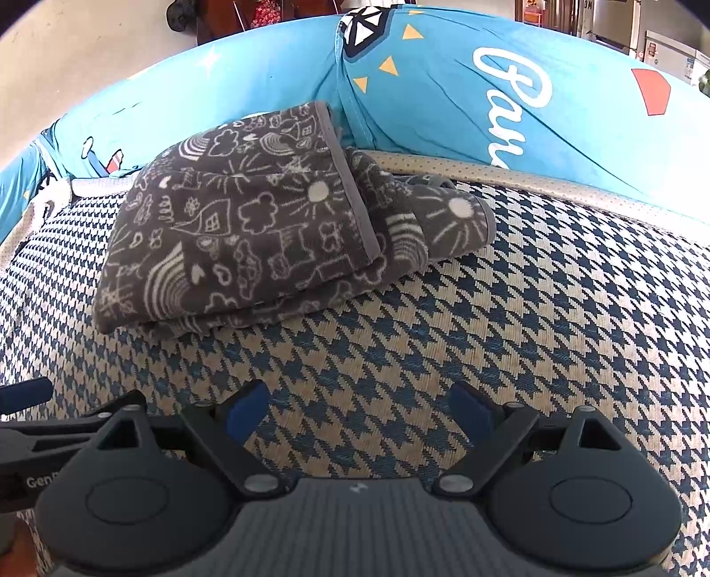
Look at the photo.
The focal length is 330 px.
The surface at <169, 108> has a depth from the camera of 39.5 centimetres.
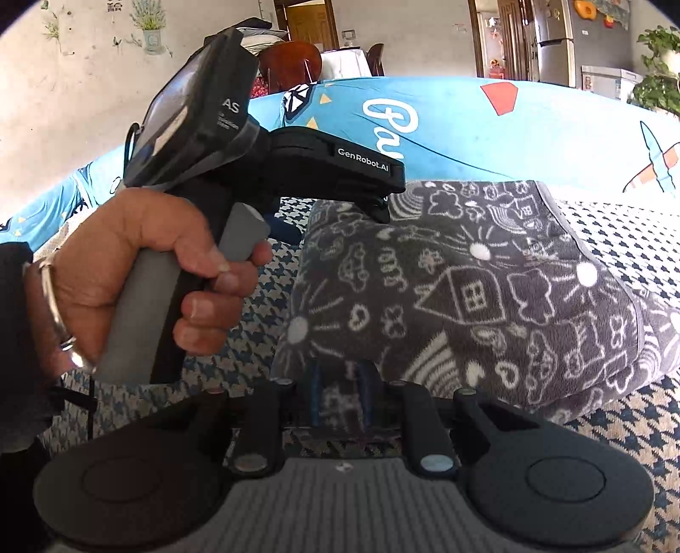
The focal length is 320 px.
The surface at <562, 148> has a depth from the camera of 31.0 centimetres.
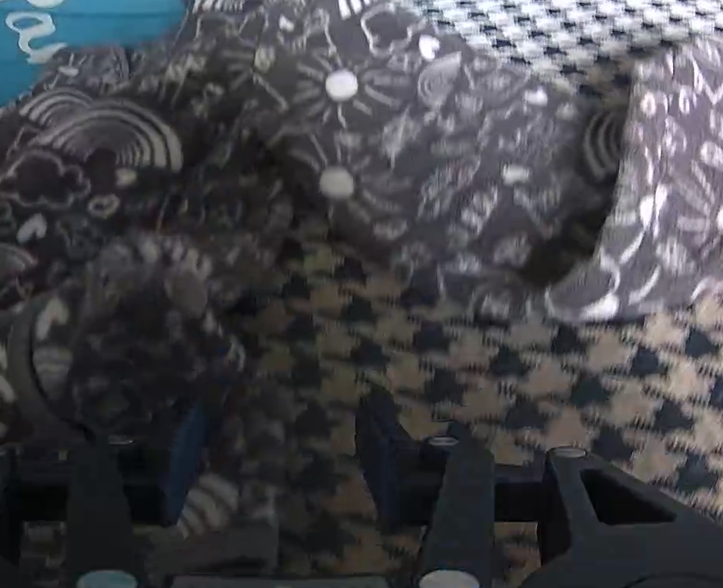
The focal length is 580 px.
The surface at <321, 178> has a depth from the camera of 25.7 centimetres.
